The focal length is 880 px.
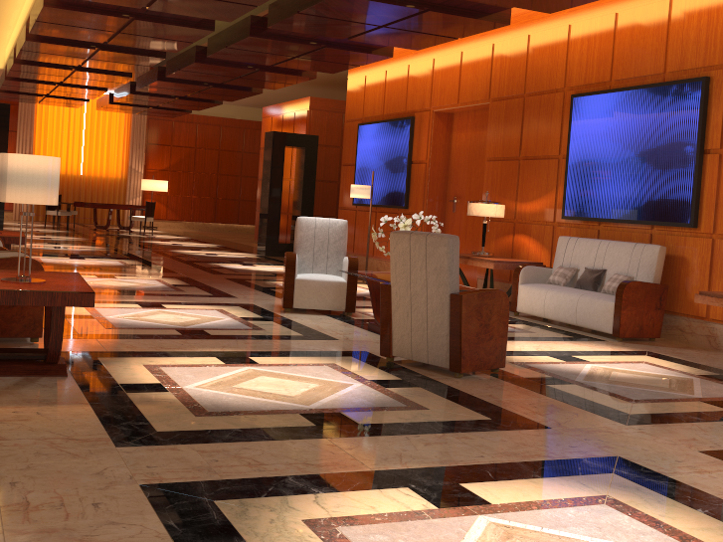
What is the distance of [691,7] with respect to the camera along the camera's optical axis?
8.75 meters

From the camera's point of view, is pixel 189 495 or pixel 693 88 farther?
pixel 693 88

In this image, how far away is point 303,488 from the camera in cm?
344

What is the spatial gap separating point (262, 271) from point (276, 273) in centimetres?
30

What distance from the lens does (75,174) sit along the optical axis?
2676cm

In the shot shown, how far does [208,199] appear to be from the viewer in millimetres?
28686

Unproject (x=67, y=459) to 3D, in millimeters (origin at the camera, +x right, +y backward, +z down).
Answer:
(-1192, -3554, 765)

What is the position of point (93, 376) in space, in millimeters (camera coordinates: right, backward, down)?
(-1578, -5163, 621)

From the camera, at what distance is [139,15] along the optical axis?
11.0 metres

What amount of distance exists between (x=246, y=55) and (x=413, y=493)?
1068cm

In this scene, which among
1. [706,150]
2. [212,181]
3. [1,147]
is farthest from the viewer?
[212,181]

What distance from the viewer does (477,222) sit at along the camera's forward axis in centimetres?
1277

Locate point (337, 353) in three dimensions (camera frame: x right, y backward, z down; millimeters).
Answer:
(-181, -6625, 616)

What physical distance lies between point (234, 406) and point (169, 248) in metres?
13.7

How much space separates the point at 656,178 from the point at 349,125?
7.87m

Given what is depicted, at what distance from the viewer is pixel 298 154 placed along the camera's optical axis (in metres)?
18.0

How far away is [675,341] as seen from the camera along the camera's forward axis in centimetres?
886

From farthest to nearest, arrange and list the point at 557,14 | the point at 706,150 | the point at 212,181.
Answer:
the point at 212,181
the point at 557,14
the point at 706,150

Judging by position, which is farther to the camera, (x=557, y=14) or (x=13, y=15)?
(x=13, y=15)

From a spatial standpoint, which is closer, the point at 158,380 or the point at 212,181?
the point at 158,380

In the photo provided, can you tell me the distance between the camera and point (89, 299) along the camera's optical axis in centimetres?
479

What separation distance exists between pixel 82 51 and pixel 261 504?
12103 mm

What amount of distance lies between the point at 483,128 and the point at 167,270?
197 inches
